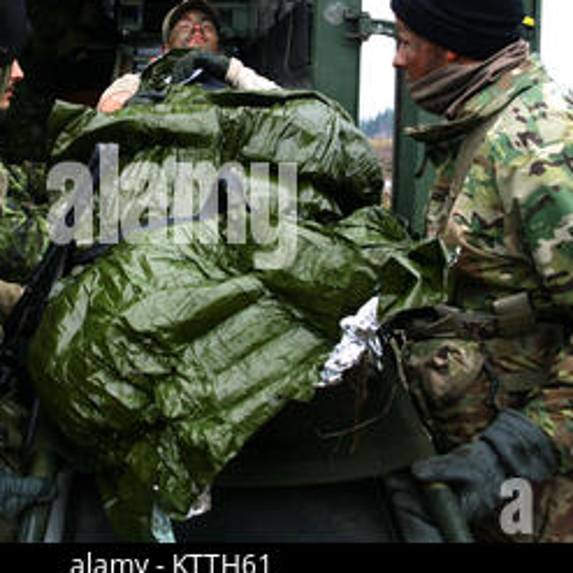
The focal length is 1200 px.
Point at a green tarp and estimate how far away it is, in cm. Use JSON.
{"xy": [214, 291], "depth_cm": 181.3}
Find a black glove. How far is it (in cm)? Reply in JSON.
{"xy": [492, 462], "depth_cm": 187.6}
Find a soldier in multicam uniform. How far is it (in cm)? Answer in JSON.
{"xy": [527, 267], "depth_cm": 203.1}
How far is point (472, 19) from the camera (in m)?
2.17
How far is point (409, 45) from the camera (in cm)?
226.8
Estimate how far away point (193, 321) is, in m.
1.78
